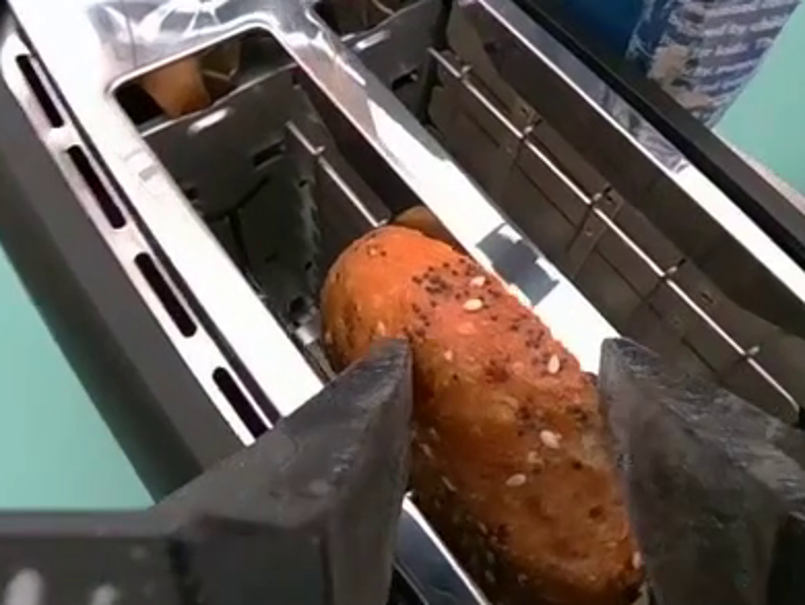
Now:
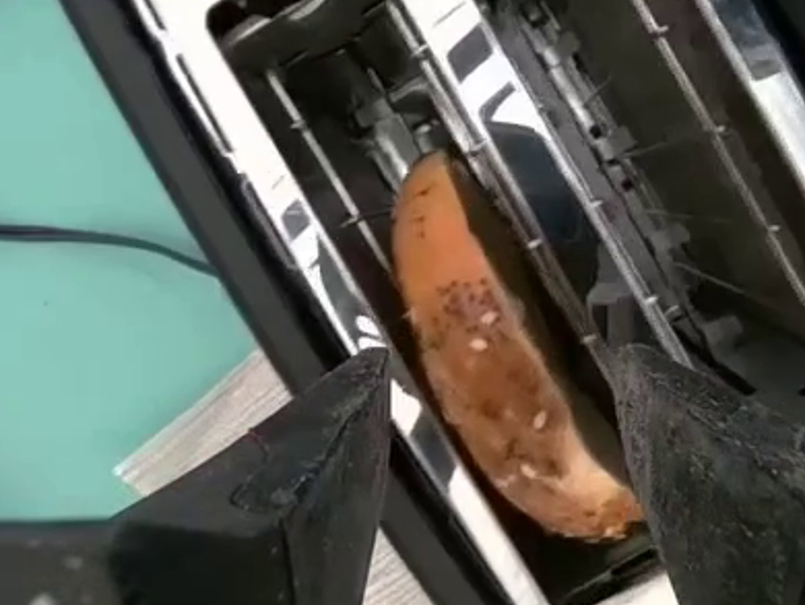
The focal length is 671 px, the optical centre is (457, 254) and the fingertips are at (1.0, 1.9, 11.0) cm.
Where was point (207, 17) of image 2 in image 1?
[116, 90]
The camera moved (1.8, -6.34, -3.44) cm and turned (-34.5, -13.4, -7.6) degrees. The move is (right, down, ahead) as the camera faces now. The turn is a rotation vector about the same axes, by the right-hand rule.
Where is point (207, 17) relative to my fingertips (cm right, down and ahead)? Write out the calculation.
Match in image 1: (116, 90)
Lens distortion: small
Corrected for the turn = (116, 90) rotated by (34.5, 13.4, 7.6) degrees = (259, -499)
Shift in y = -499 − 17 = -516 px
Pixels from centre = -499 − 254 = -753 px
Depth = (focal length × move down − pixels from centre × move ahead) / shift = (671 × (-6.34) − (-753) × (-3.44)) / (-516) = (-4254.14 − 2590.32) / (-516) = -6844.46 / (-516) = 13.3 cm
Right of the camera = (x − centre x) × depth / focal length = (207 − 457) × 13.3 / 671 = -5.0 cm
Down from the camera = (y − centre y) × depth / focal length = (17 − 254) × 13.3 / 671 = -4.7 cm
From the fingertips = (right, down, depth) − fingertips = (-5.0, -4.7, 13.3) − (1.0, 1.9, 11.0) = (-6.0, -6.6, 2.3) cm
Would the fingertips close on that exact spot? no
